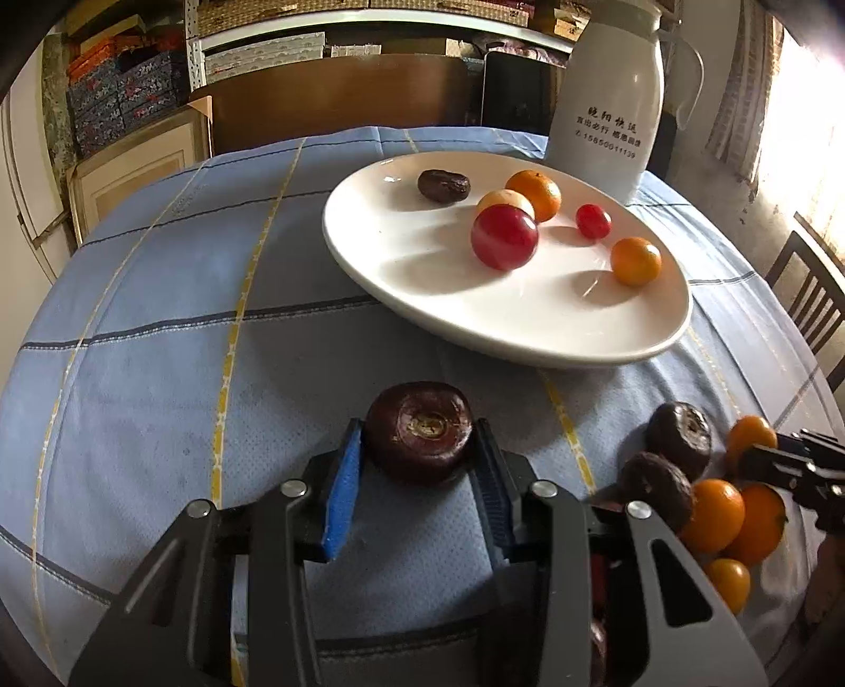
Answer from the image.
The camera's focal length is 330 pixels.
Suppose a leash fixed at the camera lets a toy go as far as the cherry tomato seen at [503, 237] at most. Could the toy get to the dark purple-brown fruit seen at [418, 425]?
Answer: Yes.
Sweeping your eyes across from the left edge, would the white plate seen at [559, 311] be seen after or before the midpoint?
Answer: After.
